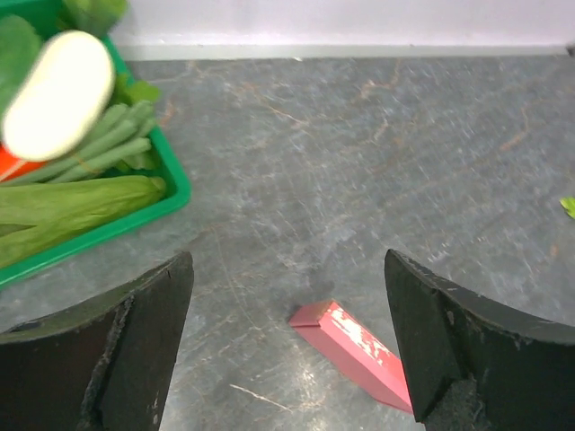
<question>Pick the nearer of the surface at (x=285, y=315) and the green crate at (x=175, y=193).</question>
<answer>The green crate at (x=175, y=193)</answer>
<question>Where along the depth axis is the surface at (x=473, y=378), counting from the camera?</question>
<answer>0.078 m</answer>
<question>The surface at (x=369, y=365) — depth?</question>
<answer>0.298 m</answer>
